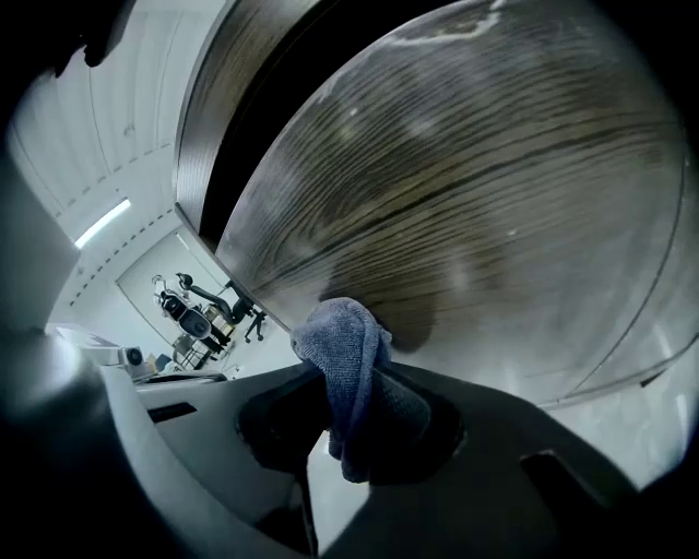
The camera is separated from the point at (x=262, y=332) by 176 cm.
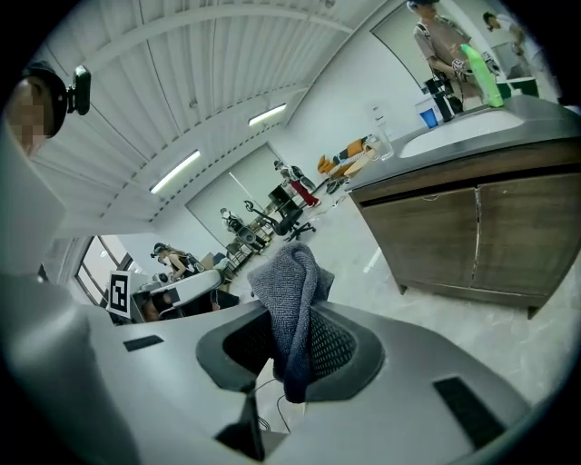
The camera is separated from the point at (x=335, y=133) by 347 cm.
